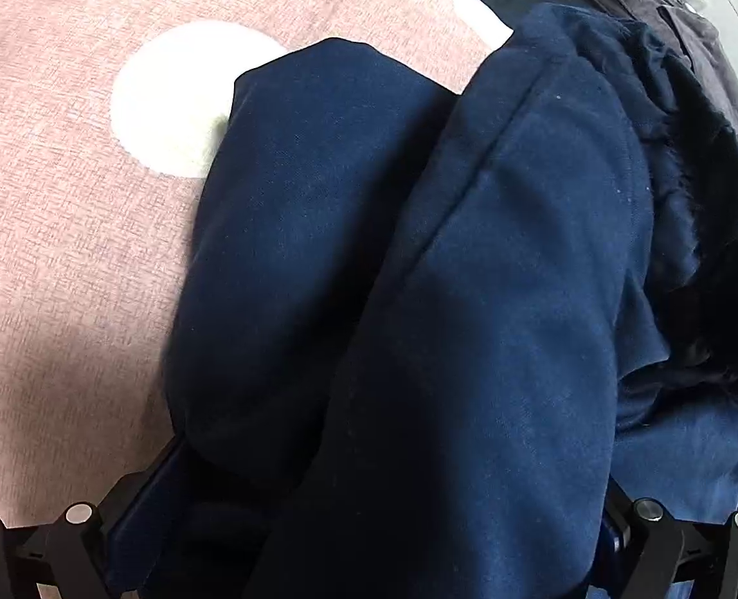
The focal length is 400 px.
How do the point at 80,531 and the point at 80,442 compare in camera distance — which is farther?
the point at 80,442

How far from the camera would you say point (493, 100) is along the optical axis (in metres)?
0.073

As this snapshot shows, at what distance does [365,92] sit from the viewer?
0.090m

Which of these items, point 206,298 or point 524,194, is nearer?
point 524,194

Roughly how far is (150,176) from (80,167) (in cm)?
2.5

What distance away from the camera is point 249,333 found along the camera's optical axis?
82mm

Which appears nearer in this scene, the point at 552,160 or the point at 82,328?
the point at 552,160

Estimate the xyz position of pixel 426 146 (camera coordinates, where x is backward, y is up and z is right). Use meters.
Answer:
(-0.091, 0.038, 0.014)

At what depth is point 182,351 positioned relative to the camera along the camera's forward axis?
0.287 ft

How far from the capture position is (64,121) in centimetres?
9.1

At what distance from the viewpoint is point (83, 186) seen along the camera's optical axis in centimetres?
9.4

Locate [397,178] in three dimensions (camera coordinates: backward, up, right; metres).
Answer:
(-0.088, 0.028, 0.007)

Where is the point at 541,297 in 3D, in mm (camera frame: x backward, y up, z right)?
(-61, 0, 28)

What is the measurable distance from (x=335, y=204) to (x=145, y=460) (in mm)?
90

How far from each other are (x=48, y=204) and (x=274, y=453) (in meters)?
0.100

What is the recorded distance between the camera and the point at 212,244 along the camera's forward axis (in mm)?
86

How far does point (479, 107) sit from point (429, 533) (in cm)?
7.9

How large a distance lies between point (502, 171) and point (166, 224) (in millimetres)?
93

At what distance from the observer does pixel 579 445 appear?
0.188ft

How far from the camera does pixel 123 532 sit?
0.058 m

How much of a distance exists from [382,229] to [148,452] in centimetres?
9.1
